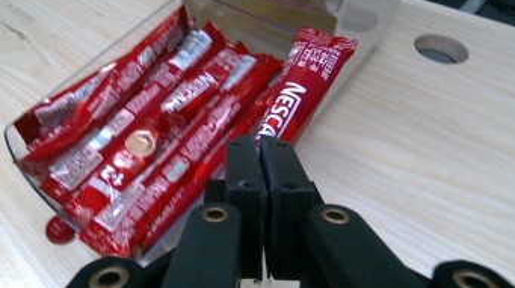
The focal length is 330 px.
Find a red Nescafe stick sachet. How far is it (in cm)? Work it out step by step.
Location: (123, 83)
Edge pixels: (26, 171), (187, 22)
Size in pixels = sqrt((187 - 26)**2 + (171 - 22)**2) = 219 px
Real size ~ 14.4 cm
Depth = focal length * real size / size in pixels = 330 * 14.4 / 219 = 21.7 cm
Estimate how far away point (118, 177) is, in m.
0.17
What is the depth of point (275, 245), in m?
0.08
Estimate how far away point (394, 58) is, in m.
0.32
